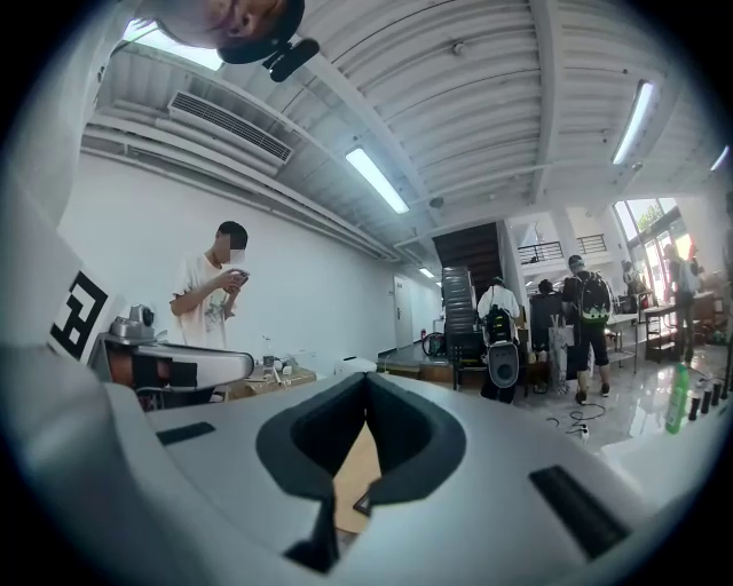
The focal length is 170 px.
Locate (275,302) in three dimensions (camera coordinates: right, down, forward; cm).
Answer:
(-105.9, 15.3, 187.9)

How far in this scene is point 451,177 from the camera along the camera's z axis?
1911 mm

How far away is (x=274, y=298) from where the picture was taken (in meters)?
1.875

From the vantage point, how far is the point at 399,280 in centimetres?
472.4

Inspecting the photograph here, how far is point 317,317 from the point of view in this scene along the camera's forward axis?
7.717 feet

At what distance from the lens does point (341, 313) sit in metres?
2.757

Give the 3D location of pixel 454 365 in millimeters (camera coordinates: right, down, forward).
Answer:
(1170, 1016, 2054)

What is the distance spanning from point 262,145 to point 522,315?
12.229 feet

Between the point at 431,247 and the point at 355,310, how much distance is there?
84.56 inches

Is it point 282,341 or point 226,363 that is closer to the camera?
point 226,363

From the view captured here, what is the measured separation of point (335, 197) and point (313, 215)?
470 mm

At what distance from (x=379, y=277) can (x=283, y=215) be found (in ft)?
7.995

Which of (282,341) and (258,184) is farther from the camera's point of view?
(282,341)

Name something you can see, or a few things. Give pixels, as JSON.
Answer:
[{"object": "table", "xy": [348, 469]}]

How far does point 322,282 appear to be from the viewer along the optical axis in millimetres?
2527

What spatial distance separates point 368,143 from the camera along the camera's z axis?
58.27 inches

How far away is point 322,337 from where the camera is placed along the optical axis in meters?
2.361
